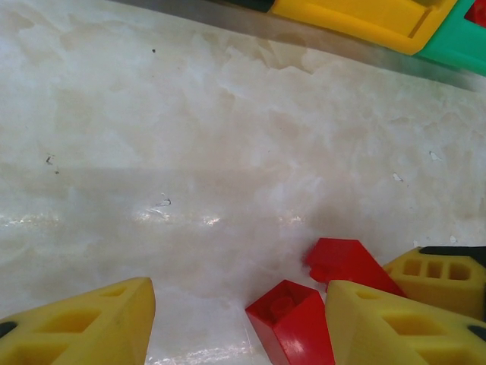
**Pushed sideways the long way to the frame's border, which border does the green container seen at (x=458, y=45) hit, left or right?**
left

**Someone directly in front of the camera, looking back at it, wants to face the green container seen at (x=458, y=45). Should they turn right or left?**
left

